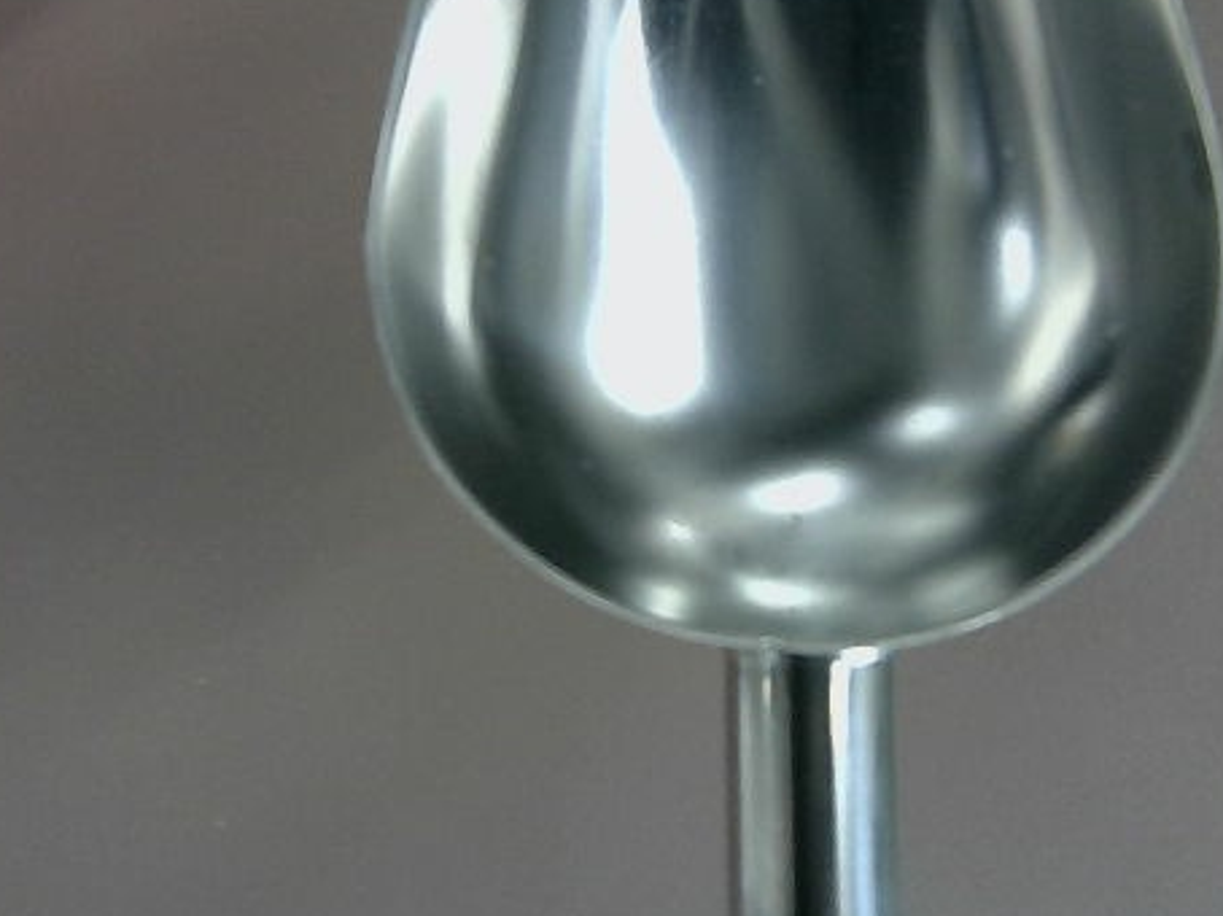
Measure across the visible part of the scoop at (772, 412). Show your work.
True size ≈ 8.6 cm
Edge pixels: (410, 412), (1197, 412)
Size in the image = 1197 - 410 = 787 px
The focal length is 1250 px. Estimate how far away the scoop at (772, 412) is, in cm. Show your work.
Distance = focal length × true size / size in the image = 1250 × 8.6 / 787 = 13.7 cm
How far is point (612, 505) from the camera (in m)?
0.128
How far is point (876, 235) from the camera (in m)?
0.130
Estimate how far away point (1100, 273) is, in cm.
13.3
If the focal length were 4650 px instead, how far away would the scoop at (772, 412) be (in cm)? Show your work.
Distance = focal length × true size / size in the image = 4650 × 8.6 / 787 = 50.8 cm
